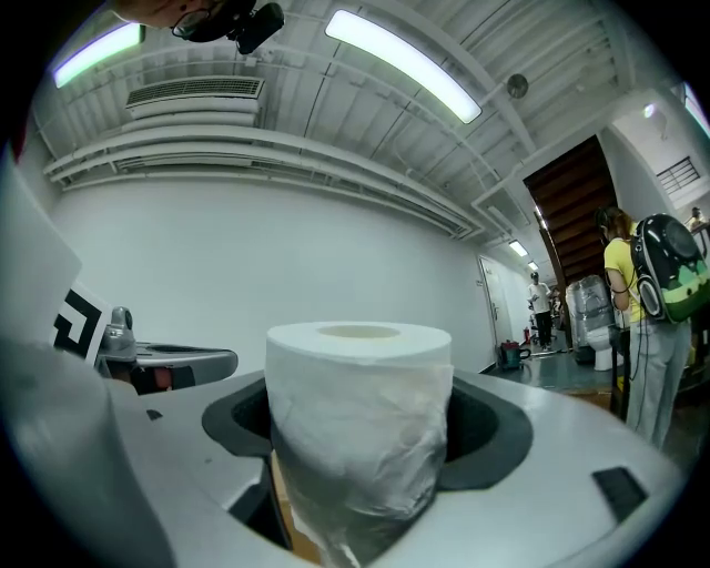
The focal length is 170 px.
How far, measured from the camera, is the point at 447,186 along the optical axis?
1956 millimetres

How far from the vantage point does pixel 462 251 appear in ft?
8.637

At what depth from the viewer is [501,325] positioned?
2676mm

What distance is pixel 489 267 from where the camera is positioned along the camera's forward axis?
9.906 ft

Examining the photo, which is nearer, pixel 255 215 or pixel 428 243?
pixel 255 215

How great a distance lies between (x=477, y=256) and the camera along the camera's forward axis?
114.43 inches

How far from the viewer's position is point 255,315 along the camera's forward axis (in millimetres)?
1078

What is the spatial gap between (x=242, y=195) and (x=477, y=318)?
11.255 ft

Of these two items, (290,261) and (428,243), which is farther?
(428,243)

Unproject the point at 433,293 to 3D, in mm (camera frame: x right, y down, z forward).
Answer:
(918, 92, 1951)

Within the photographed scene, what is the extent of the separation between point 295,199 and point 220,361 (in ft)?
5.610

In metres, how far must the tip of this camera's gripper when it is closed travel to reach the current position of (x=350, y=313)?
1.310

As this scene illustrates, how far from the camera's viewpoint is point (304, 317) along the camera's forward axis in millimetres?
1231

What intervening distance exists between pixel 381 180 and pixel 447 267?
4.958 feet

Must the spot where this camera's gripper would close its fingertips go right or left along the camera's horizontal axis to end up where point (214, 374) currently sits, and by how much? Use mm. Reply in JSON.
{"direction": "left", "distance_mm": 126}

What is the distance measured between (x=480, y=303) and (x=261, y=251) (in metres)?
3.191

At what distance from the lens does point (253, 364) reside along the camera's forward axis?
0.979 meters

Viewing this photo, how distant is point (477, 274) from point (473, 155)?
2.013 metres

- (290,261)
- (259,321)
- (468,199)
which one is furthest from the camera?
(468,199)

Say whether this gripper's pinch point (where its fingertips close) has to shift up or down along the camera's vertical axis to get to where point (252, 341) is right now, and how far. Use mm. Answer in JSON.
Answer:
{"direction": "down", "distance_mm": 332}

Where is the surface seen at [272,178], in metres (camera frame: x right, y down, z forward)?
(-0.798, -1.001, 1.289)

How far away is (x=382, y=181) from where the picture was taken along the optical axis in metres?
1.705

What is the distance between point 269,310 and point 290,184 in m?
1.277

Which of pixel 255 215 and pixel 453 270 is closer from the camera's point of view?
pixel 255 215

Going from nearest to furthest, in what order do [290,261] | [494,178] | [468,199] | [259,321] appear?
[259,321] → [290,261] → [494,178] → [468,199]

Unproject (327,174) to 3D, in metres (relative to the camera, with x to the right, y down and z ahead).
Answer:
(-0.309, -1.124, 1.489)

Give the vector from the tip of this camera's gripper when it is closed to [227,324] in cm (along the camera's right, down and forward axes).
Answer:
(-89.7, 21.4, 86.3)
